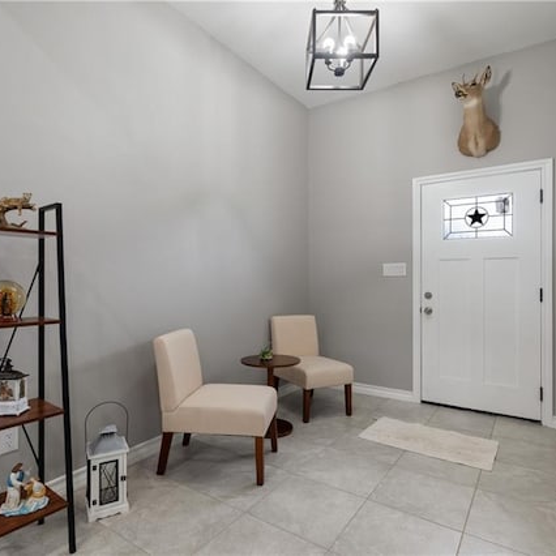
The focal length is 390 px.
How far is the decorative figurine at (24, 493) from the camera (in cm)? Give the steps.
Endpoints: (20, 462), (20, 516)
Physical span ≈ 23.4 cm
Span in pixels = 516 - 462 = 54 px
Distance from the camera = focal length * physical span / span in pixels = 390 * 23.4 / 54 = 169.0 cm
